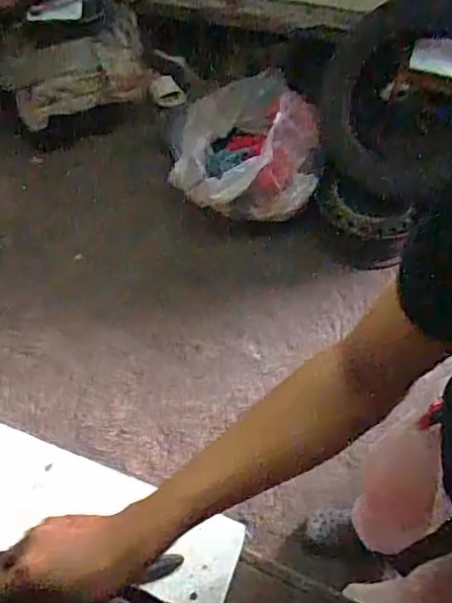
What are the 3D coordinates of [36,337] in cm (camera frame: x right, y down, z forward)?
(-51.1, 9.7, 151.1)

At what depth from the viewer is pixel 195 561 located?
0.659 metres

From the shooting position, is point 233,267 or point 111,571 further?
point 233,267

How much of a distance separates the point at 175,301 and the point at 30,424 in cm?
54.0

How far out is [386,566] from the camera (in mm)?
679

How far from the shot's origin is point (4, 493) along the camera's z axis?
68.8 centimetres

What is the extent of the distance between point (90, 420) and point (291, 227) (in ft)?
2.584

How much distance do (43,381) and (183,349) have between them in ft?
1.291

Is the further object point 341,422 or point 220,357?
point 220,357

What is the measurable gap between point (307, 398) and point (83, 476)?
1.200ft

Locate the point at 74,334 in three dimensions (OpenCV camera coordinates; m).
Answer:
(-0.416, 0.091, 1.547)

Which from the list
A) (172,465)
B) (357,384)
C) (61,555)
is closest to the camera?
(61,555)

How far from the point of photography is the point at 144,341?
1.599 metres

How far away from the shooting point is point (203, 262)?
1700mm

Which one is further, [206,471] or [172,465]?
[172,465]

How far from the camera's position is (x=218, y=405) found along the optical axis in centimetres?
151.7

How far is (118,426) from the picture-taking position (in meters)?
1.415

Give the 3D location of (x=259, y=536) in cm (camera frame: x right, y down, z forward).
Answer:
(4.0, 28.2, 68.7)

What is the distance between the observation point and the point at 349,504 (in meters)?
0.708

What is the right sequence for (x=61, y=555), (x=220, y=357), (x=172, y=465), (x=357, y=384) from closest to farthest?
(x=61, y=555) → (x=357, y=384) → (x=172, y=465) → (x=220, y=357)

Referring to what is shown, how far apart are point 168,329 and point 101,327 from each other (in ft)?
0.652

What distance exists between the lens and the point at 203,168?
5.340 ft

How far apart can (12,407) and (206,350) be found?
1.769ft
